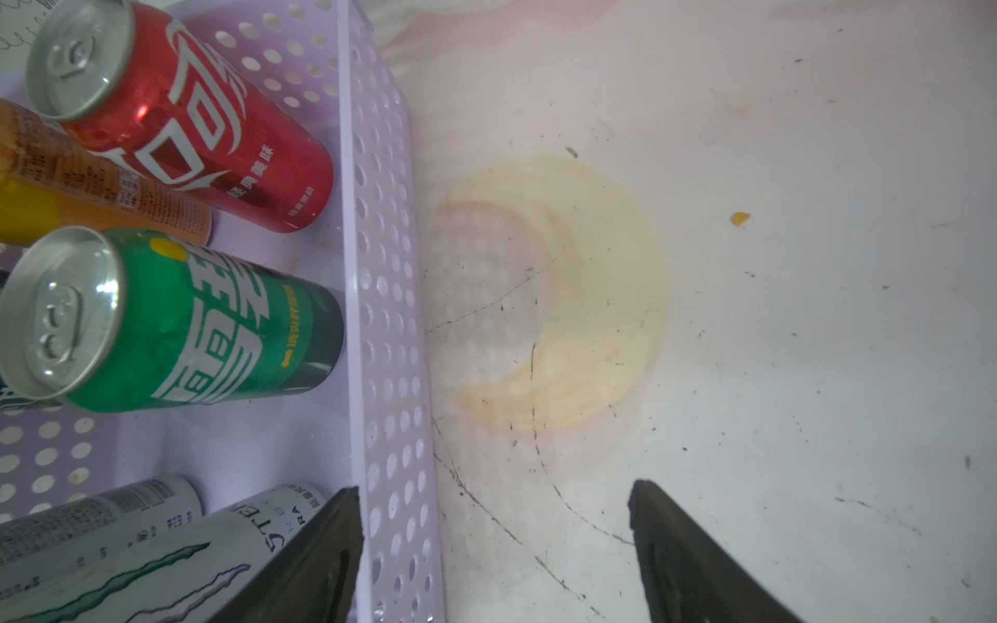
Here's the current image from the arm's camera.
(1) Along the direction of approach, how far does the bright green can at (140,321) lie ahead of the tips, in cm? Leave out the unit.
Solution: 4.3
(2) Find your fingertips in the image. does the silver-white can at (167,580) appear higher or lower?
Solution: lower
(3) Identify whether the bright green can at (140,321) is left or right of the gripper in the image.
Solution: left
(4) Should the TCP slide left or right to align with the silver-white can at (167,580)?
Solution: left
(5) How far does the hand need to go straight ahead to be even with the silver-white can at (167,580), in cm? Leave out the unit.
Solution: 0.6
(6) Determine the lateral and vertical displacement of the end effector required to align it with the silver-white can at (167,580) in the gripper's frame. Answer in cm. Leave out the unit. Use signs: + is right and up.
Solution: [-11.6, -4.9]
